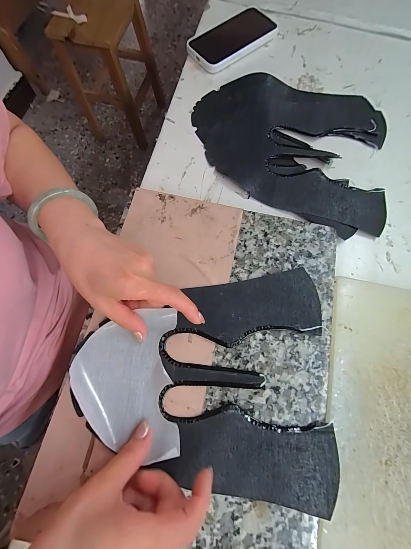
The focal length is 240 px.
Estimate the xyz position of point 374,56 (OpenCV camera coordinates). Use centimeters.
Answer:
(30.3, -39.1, 42.6)

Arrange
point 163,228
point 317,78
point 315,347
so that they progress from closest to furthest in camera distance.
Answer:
point 315,347
point 163,228
point 317,78

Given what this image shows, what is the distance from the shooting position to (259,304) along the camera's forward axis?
27.8 centimetres

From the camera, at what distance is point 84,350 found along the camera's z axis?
0.834 ft

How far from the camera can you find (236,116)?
0.39 m

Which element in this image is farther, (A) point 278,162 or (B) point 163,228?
(A) point 278,162

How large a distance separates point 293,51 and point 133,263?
0.51m

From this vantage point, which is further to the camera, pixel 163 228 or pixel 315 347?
pixel 163 228

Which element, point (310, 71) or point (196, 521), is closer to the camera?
point (196, 521)

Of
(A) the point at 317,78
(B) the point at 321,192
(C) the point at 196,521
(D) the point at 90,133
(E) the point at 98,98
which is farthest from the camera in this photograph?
(D) the point at 90,133

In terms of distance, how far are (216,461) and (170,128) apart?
17.77 inches

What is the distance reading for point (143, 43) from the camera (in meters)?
1.00

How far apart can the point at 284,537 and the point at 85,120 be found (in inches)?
64.38

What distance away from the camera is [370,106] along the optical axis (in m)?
0.40

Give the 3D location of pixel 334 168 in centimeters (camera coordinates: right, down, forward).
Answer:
(19.6, -16.1, 36.2)

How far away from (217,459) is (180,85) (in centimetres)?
54.6

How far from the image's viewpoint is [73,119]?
4.189 ft

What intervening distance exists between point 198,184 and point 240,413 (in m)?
0.30

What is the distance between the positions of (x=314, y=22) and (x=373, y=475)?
2.368 feet

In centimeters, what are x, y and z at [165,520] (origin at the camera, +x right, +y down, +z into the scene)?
(-2.9, 17.6, 17.0)

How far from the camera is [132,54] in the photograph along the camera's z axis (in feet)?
3.50

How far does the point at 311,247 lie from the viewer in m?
0.30

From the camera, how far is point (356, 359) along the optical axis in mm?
263
